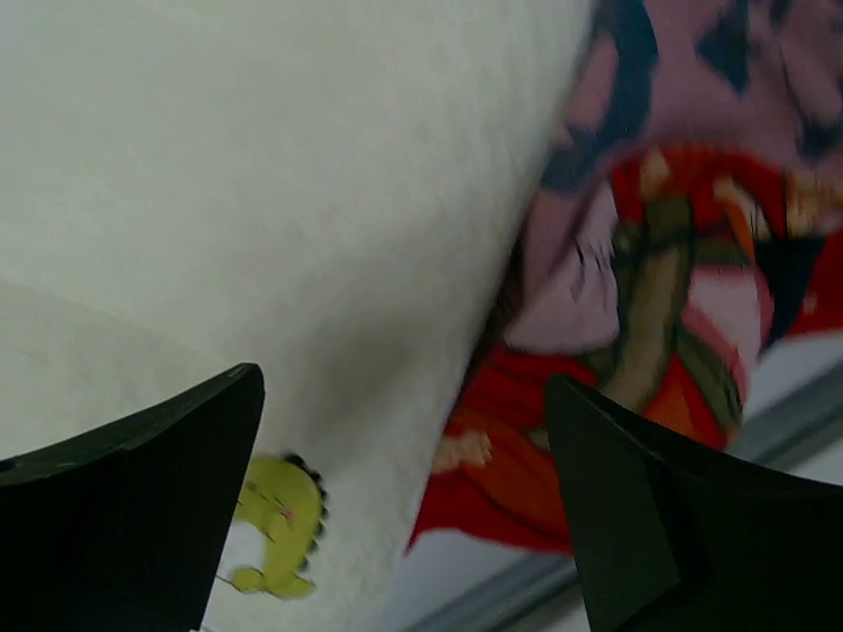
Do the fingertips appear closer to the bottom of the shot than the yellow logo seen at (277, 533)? No.
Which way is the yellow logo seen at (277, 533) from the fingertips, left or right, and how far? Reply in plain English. From here, 49 millimeters left.
